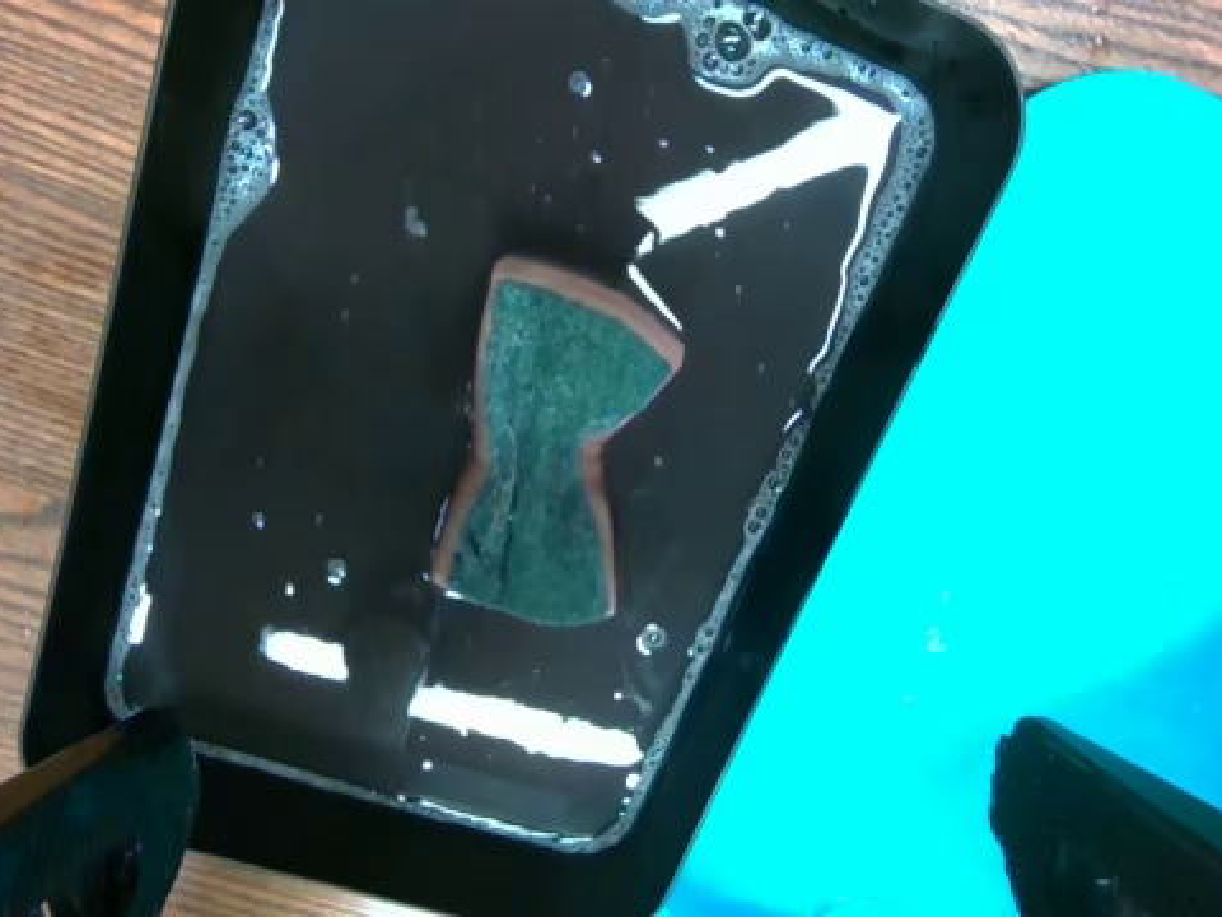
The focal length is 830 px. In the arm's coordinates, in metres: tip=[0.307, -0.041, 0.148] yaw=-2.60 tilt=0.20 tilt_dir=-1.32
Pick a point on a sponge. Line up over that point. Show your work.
Sponge: pixel (579, 355)
Going straight down, the gripper lands at: (566, 458)
Offset right in the picture ~ 0.003 m
Offset up in the picture ~ 0.028 m
Picture right, in the arm's axes = (cos(yaw), sin(yaw)) = (cos(-2.60), sin(-2.60)) = (-0.857, -0.516)
Picture up, in the arm's axes = (-sin(yaw), cos(yaw)) = (0.516, -0.857)
Move = offset right * picture right + offset up * picture up = 0.003 * (-0.857, -0.516) + 0.028 * (0.516, -0.857) = (0.012, -0.026) m
Target = tip + move = (0.307, -0.041) + (0.012, -0.026) = (0.319, -0.067) m
Length of the move = sqrt(0.012**2 + (-0.026)**2) = 0.029 m
Lined up before the move (within 0.02 m)? 0.029 >= 0.02, so no
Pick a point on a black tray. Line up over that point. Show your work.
Black tray: pixel (291, 826)
Going straight down, the gripper lands at: (566, 458)
Offset right in the picture ~ -0.083 m
Offset up in the picture ~ -0.115 m
Picture right, in the arm's axes = (cos(yaw), sin(yaw)) = (cos(-2.60), sin(-2.60)) = (-0.857, -0.516)
Picture up, in the arm's axes = (-sin(yaw), cos(yaw)) = (0.516, -0.857)
Move = offset right * picture right + offset up * picture up = -0.083 * (-0.857, -0.516) + (-0.115) * (0.516, -0.857) = (0.012, 0.141) m
Target = tip + move = (0.307, -0.041) + (0.012, 0.141) = (0.319, 0.100) m
Length of the move = sqrt(0.012**2 + 0.141**2) = 0.142 m
Lined up before the move (within 0.02 m)? 0.142 >= 0.02, so no
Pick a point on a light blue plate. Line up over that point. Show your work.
Light blue plate: pixel (1116, 569)
Going straight down, the gripper lands at: (566, 458)
Offset right in the picture ~ 0.176 m
Offset up in the picture ~ -0.043 m
Picture right, in the arm's axes = (cos(yaw), sin(yaw)) = (cos(-2.60), sin(-2.60)) = (-0.857, -0.516)
Picture up, in the arm's axes = (-sin(yaw), cos(yaw)) = (0.516, -0.857)
Move = offset right * picture right + offset up * picture up = 0.176 * (-0.857, -0.516) + (-0.043) * (0.516, -0.857) = (-0.173, -0.054) m
Target = tip + move = (0.307, -0.041) + (-0.173, -0.054) = (0.134, -0.095) m
Length of the move = sqrt((-0.173)**2 + (-0.054)**2) = 0.181 m
Lined up before the move (within 0.02 m)? 0.181 >= 0.02, so no
